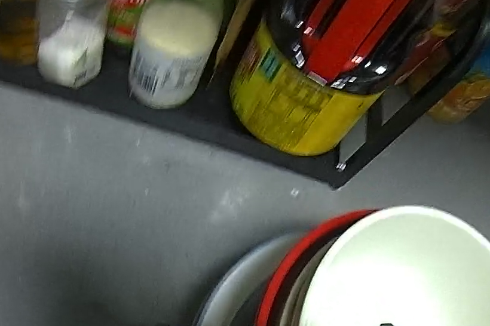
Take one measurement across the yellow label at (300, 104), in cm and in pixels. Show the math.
Real size ≈ 8.7 cm
Edge pixels: (237, 67), (347, 132)
Size in pixels = √((347 - 237)² + (132 - 67)²) = 128 px
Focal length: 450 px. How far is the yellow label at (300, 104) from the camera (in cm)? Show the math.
Distance from the camera = focal length × real size / size in pixels = 450 × 8.7 / 128 = 30.6 cm
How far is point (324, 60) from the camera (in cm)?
23.6
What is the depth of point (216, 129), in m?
0.30
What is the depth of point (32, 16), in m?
0.24
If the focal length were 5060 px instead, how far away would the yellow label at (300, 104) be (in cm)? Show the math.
Distance from the camera = focal length × real size / size in pixels = 5060 × 8.7 / 128 = 343.9 cm
